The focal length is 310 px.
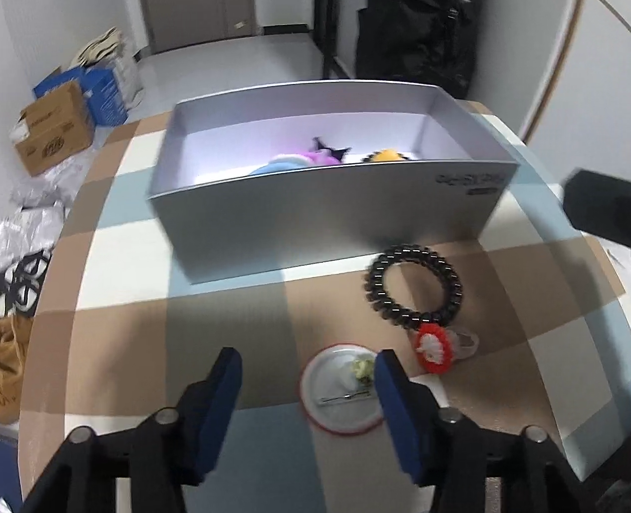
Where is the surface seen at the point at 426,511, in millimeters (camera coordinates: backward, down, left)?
(-90, 106, -49)

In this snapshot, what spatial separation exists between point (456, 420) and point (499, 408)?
0.077m

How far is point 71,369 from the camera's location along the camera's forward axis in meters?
0.118

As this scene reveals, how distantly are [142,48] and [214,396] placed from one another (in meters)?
2.680

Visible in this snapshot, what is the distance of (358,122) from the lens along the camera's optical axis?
0.204m

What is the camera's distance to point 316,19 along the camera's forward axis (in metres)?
1.722

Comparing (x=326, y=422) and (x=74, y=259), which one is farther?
(x=74, y=259)

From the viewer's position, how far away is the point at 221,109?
0.569ft

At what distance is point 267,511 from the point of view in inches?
3.57

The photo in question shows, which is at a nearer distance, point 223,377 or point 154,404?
point 223,377

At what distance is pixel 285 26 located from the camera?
1.881 meters

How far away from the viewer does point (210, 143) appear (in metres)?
0.191

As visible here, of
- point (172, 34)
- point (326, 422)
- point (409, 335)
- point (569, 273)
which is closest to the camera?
point (326, 422)

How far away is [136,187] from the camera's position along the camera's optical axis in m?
0.203

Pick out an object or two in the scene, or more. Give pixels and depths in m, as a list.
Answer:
- red-rimmed badge (337,403): 0.120 m
- checked table (118,261): 0.161 m

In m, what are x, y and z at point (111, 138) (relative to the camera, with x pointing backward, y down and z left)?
(-0.250, -0.127, 0.209)

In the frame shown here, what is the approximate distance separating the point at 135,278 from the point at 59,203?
0.940 meters

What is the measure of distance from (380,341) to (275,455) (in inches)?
2.78
